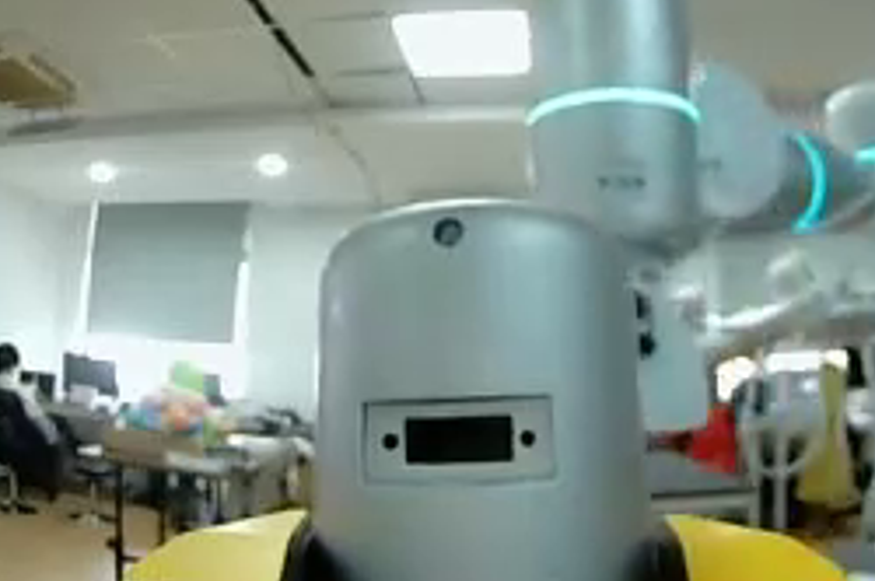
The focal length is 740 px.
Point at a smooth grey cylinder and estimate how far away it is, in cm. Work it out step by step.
Pixel: (610, 47)
Edge pixels: (537, 91), (687, 91)
Size in pixels = 687 - 537 = 150 px
Physical size ~ 8.2 cm
Depth = focal length * physical size / size in pixels = 740 * 8.2 / 150 = 40.5 cm
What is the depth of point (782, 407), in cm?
443.4
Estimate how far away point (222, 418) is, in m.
2.31
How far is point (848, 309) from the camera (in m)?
1.91
